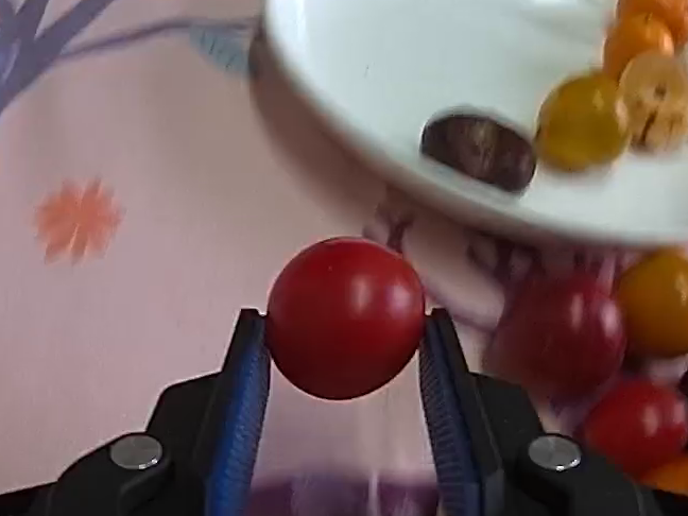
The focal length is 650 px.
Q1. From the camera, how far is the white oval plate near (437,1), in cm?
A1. 33.7 cm.

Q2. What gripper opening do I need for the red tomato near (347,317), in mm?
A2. About 28 mm across.

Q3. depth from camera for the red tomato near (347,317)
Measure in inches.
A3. That's 4.3 in.

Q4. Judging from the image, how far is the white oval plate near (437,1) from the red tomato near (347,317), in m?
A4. Somewhere around 0.261 m.

